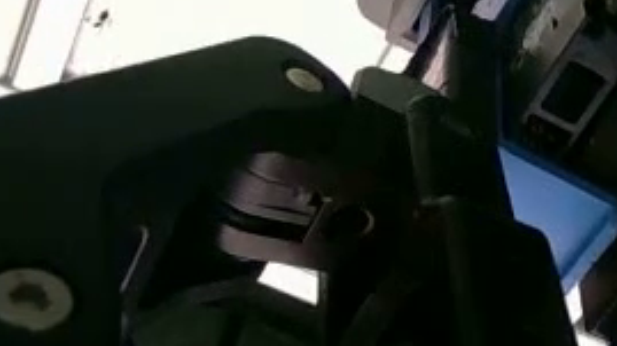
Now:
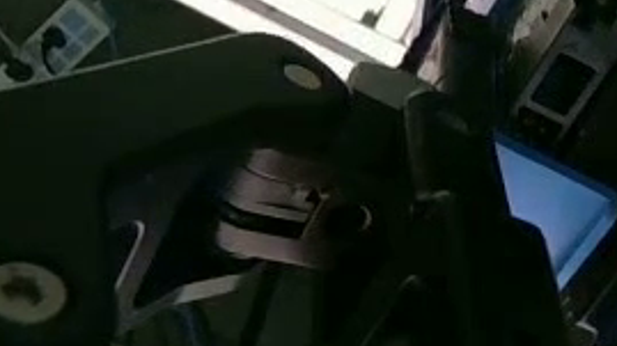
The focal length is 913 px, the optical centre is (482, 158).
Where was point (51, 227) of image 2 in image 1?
on the gripper
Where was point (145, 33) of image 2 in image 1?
hidden
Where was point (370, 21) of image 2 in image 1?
hidden
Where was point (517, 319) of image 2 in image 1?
on the gripper
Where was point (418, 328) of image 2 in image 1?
on the gripper
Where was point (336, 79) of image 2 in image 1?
on the gripper
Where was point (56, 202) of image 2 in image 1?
on the gripper
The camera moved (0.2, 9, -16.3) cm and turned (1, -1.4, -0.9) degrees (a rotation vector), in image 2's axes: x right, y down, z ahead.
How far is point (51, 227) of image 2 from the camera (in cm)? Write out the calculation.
Same point in image 1: it moves with the camera, so can't triangulate
Depth by eye ~ 7.5 cm
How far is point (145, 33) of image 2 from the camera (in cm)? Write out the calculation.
Same point in image 1: hidden, so can't triangulate
Depth by eye ~ 135.1 cm
